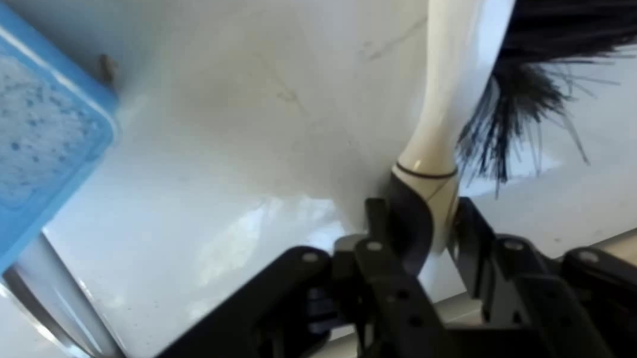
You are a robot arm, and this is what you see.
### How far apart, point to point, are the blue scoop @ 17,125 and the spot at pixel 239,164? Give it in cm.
6.7 cm

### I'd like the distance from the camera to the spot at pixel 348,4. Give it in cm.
14.1 cm

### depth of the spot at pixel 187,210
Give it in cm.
16.2 cm

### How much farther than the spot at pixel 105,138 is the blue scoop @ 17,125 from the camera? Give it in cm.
2.8 cm

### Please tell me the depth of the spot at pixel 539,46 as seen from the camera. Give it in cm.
14.8 cm

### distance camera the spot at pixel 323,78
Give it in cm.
15.0 cm

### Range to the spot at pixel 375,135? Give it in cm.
16.0 cm

